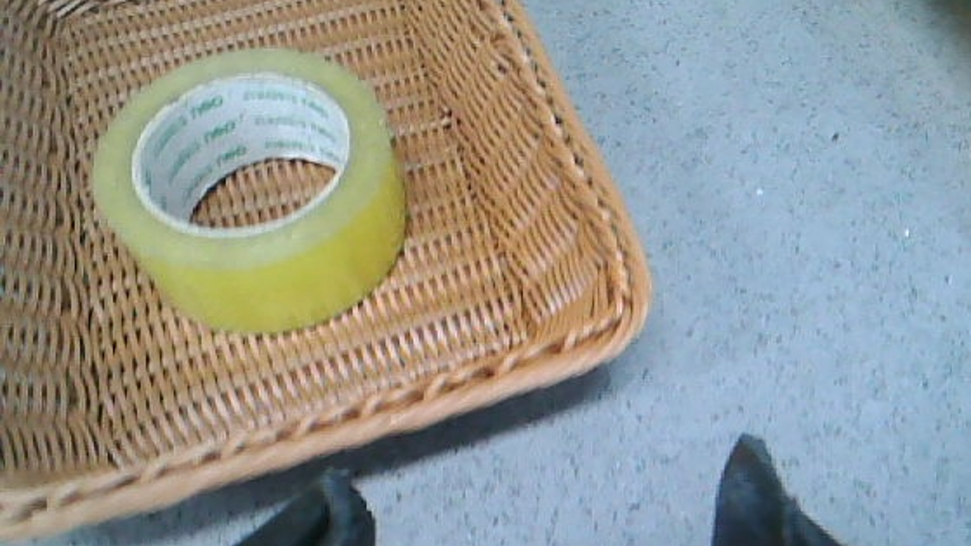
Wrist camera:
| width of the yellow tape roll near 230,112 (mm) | 102 |
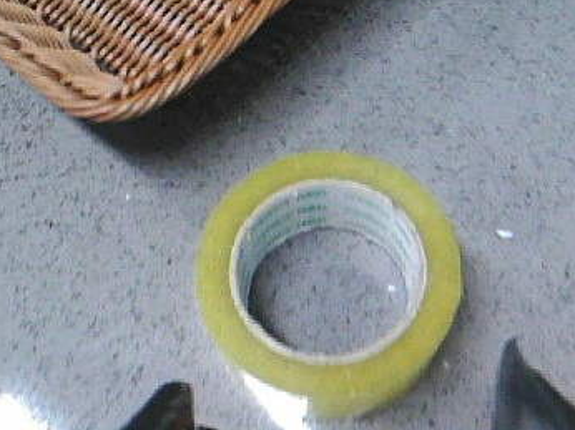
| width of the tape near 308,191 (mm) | 109 |
